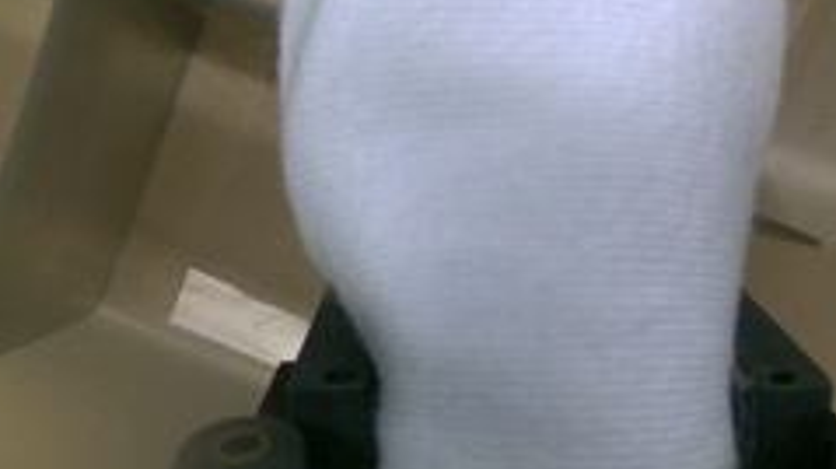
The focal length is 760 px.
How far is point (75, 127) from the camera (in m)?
0.128
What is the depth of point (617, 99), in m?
0.070
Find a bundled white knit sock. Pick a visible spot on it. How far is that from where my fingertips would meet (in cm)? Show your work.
Where the fingertips would meet: at (517, 316), depth ≈ 11.2 cm
Bundled white knit sock: at (529, 204), depth ≈ 7.1 cm
Forward = object depth - fingertip depth = 7.1 - 11.2 = -4.1 cm
Right of the fingertips ≈ -0.2 cm
Down from the fingertips ≈ -1.3 cm
Distance = √(forward² + right² + down²) = √((-4.1)² + (-0.2)² + (-1.3)²) = 4.3 cm
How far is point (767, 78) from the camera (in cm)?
8.0
